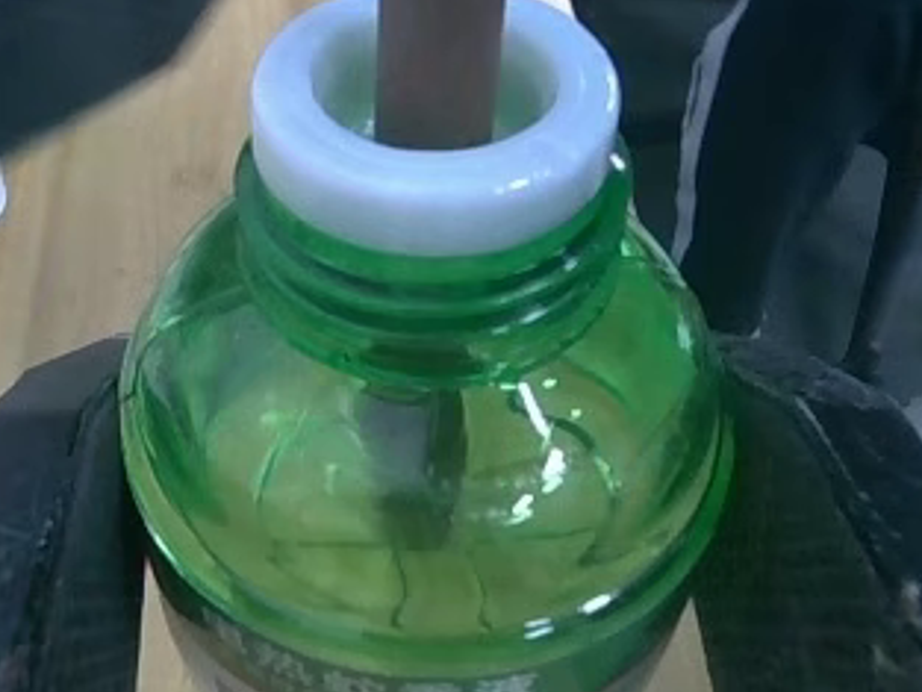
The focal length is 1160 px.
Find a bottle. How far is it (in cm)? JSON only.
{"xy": [425, 437], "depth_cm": 6.9}
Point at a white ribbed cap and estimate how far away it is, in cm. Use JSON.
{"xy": [493, 195], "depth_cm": 6.0}
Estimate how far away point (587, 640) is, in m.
0.072
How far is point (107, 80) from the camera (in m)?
0.083
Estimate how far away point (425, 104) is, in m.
0.066
